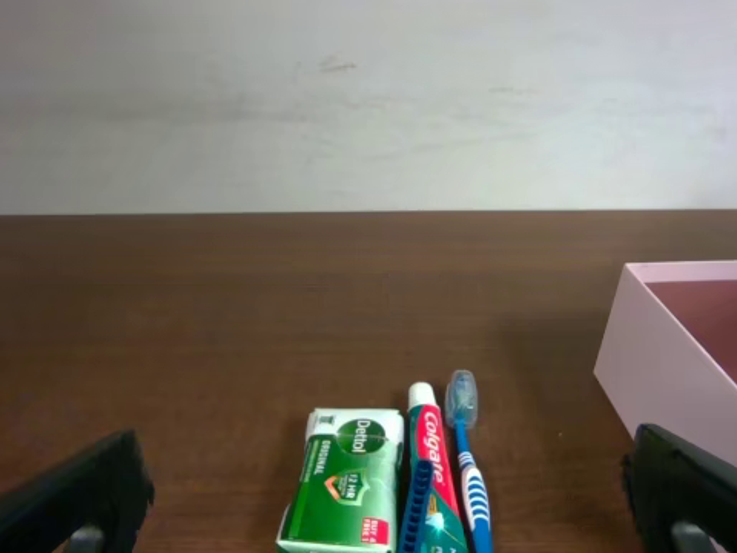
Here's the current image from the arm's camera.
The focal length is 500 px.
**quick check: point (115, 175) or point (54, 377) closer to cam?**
In the depth comparison of point (115, 175) and point (54, 377), the closer one is point (54, 377).

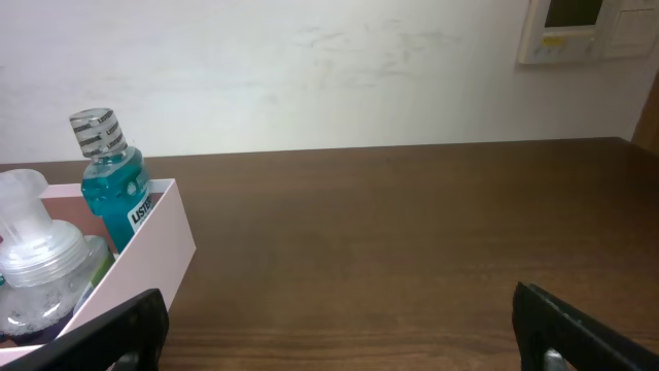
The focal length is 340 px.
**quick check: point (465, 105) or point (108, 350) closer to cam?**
In the depth comparison of point (465, 105) and point (108, 350), the closer one is point (108, 350).

